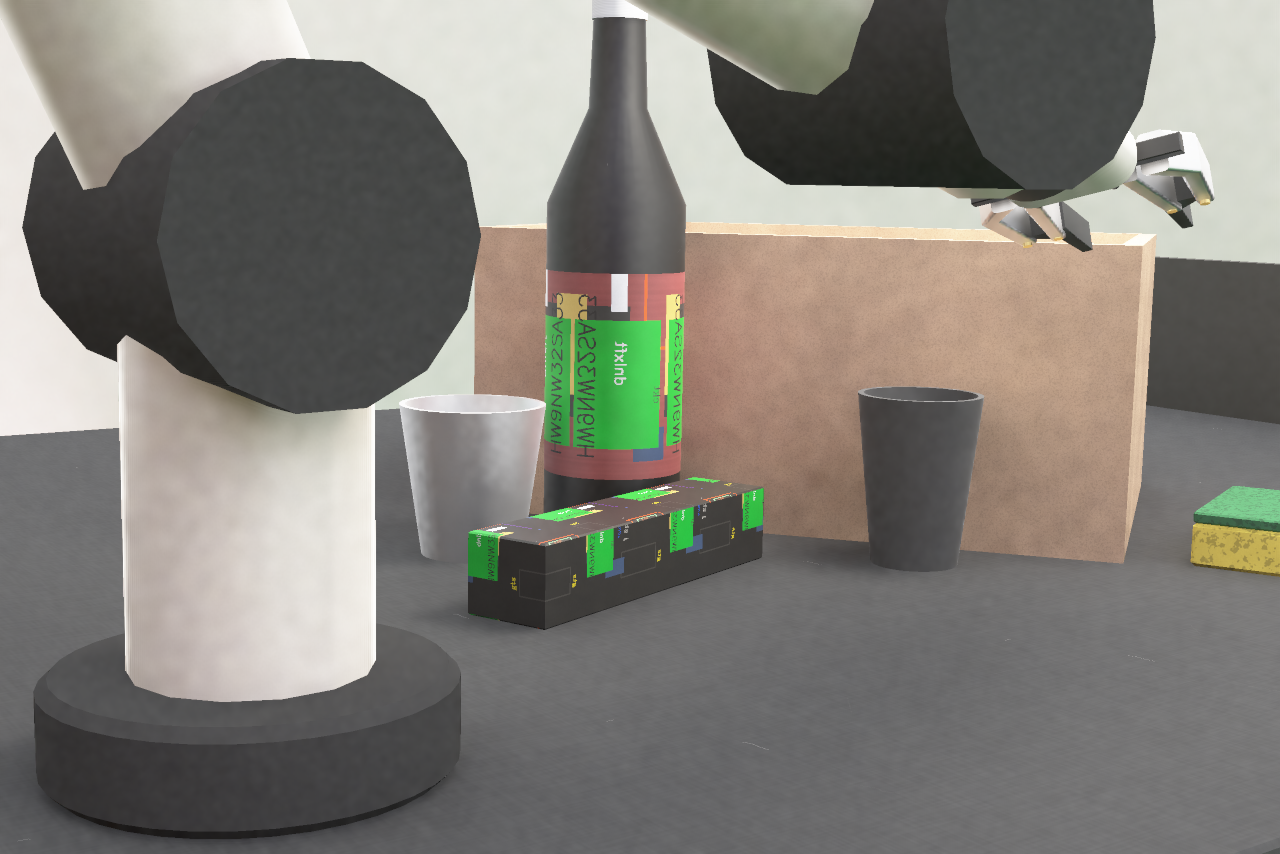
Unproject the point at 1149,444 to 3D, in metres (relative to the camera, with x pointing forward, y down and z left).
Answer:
(1.342, 0.014, -0.403)

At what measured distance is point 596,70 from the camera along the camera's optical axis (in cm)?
90.5

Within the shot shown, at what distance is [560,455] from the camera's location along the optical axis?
918 millimetres

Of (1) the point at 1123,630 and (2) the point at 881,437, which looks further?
(2) the point at 881,437

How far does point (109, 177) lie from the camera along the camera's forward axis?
1.662 feet

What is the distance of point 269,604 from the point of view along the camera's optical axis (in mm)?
529

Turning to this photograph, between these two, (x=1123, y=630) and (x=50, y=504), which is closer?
(x=1123, y=630)

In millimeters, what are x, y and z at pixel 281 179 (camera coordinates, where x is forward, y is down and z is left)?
(493, -72, 104)

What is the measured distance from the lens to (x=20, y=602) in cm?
78.6

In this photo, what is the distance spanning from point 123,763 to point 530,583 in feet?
0.890

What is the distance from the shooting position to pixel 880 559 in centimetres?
89.3

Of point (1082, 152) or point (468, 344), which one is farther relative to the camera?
point (468, 344)

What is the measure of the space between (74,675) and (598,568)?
0.927ft

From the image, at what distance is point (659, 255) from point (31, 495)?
433 millimetres

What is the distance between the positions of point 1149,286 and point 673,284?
12.98 inches

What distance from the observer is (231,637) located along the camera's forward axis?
528 mm

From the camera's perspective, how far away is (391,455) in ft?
4.003
